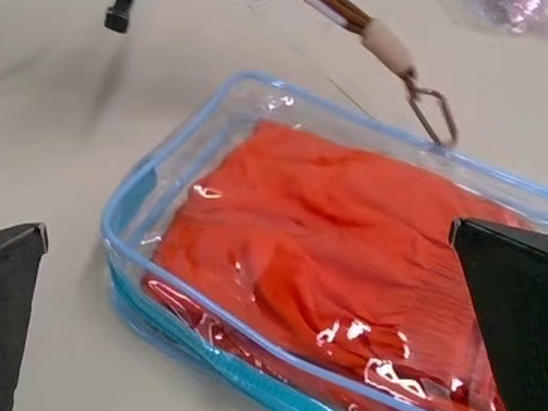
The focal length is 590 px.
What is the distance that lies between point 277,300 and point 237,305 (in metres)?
0.02

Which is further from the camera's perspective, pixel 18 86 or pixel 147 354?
pixel 18 86

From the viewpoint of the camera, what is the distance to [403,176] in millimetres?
315

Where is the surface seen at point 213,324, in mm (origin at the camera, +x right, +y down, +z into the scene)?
(-24, 46, 233)

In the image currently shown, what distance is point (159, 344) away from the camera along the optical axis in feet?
0.82

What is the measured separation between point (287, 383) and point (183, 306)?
0.05m

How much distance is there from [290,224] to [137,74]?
18.8 centimetres

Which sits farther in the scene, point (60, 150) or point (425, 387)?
point (60, 150)

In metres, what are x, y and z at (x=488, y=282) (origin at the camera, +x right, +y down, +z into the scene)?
(0.032, 0.012, 0.093)

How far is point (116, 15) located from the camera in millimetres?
308

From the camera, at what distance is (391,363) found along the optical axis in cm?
23.9

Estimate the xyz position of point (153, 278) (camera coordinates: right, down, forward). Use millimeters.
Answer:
(-48, 29, 235)

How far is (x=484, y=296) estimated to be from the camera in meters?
0.10

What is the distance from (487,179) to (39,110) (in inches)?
11.04

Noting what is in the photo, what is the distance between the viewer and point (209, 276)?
251mm

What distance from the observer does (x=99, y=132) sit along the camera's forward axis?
1.160 feet

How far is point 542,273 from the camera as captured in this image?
78 mm

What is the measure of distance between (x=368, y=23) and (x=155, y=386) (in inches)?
8.55

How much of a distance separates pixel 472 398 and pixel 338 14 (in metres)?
0.20

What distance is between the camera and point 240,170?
308 millimetres
